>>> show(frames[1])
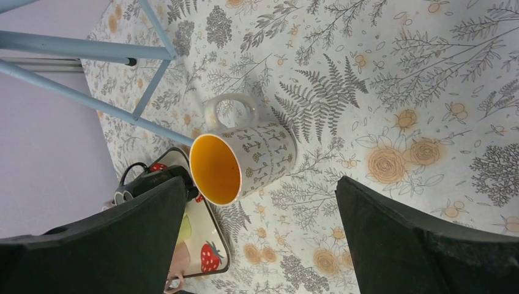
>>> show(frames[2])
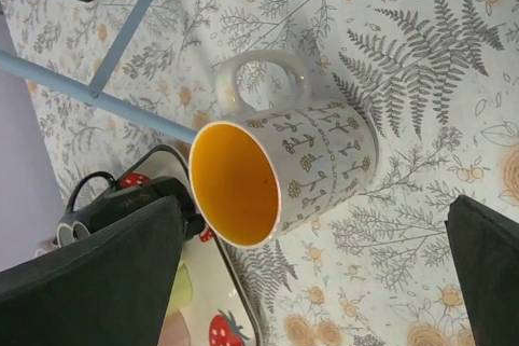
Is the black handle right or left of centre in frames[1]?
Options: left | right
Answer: left
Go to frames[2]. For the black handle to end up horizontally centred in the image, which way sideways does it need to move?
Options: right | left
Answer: right
